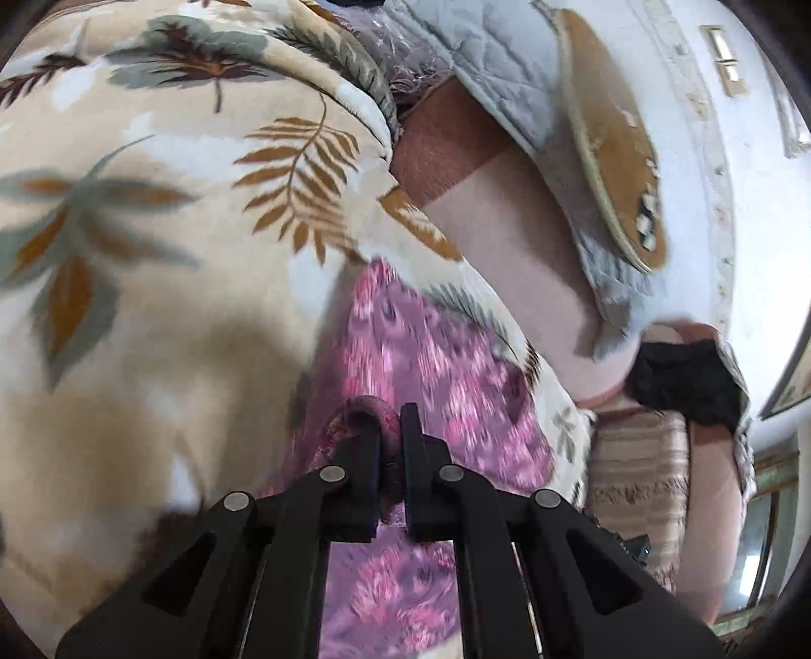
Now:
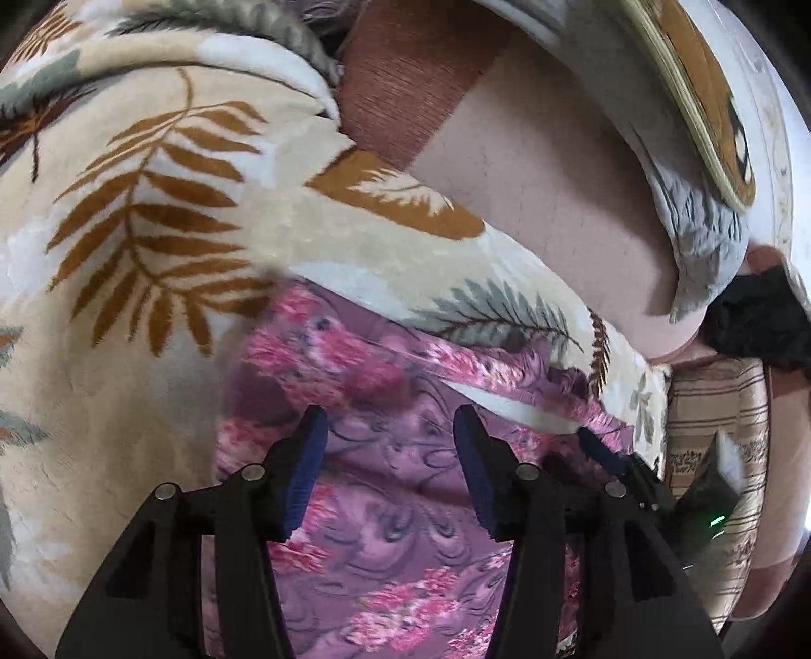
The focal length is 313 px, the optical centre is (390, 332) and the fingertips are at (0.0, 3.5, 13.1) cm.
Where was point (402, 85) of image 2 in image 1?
[436, 154]
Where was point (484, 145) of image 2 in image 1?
[474, 206]
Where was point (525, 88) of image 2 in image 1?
[510, 176]
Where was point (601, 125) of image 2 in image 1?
[554, 210]
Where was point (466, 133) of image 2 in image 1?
[466, 196]
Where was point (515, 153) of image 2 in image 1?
[495, 217]
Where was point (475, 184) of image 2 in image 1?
[463, 230]
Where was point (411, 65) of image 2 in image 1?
[445, 143]
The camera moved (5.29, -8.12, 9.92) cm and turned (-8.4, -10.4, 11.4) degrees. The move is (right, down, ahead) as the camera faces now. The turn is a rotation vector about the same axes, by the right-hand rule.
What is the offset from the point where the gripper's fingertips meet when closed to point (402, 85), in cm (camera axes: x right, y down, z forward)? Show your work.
In image 1: (436, 154)
Lens distortion: large, but it has little effect on this depth
With the camera's turn undone = (436, 154) rotated by (8.4, 10.4, -11.4) degrees = (457, 66)
Disparity in x = 457 - 402 = 55 px
Pixels from centre = 457 - 390 = 67 px
Depth = (focal length · move right - pixels from centre · move ahead) / disparity = (313 · 5.29 - 67 · 9.92) / 55 = (1655.77 - 664.64) / 55 = 991.13 / 55 = 18.0 cm
Right of the camera ≈ 0.9 cm
Down from the camera ≈ -18.5 cm
Offset = (right, down, depth) - fingertips = (0.9, -18.5, 18.0) - (0.0, 3.5, 13.1) = (0.9, -22.0, 4.9) cm
Between the fingers? no
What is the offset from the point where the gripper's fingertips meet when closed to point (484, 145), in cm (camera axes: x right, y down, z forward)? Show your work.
In image 1: (474, 206)
Lens distortion: too large to triangulate
Depth by eye ≈ 20.2 cm
Right of the camera ≈ 7.2 cm
Down from the camera ≈ -14.4 cm
Offset = (right, down, depth) - fingertips = (7.2, -14.4, 20.2) - (0.0, 3.5, 13.1) = (7.2, -17.9, 7.1) cm
Between the fingers? no
